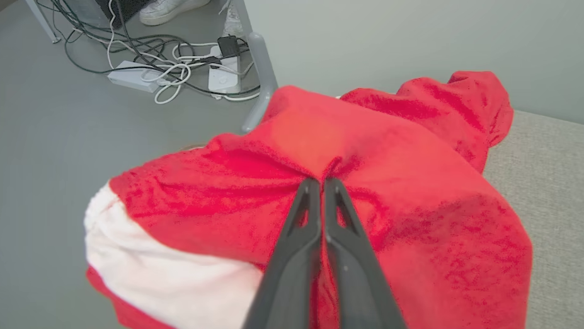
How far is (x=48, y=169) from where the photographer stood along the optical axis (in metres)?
0.86

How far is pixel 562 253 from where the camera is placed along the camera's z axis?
0.22m

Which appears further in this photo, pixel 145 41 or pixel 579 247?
pixel 145 41

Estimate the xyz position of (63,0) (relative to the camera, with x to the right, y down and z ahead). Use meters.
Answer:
(-0.825, -0.590, 1.137)

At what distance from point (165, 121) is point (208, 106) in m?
0.12

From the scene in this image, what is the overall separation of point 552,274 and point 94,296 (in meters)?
0.73

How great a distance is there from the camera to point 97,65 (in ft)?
3.60

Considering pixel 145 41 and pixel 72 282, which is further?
pixel 145 41

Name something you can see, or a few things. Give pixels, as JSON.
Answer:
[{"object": "red garment", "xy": [430, 226]}]

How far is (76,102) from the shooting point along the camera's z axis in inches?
39.17

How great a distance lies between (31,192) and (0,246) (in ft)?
0.44

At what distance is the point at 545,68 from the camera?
17.60 inches

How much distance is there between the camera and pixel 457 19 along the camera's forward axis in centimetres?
44.9

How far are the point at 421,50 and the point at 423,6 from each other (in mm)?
85

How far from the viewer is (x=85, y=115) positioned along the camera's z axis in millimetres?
954

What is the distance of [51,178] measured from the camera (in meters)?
0.84

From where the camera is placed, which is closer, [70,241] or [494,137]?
[494,137]

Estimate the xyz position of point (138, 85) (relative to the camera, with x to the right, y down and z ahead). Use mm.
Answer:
(-467, -242, 982)
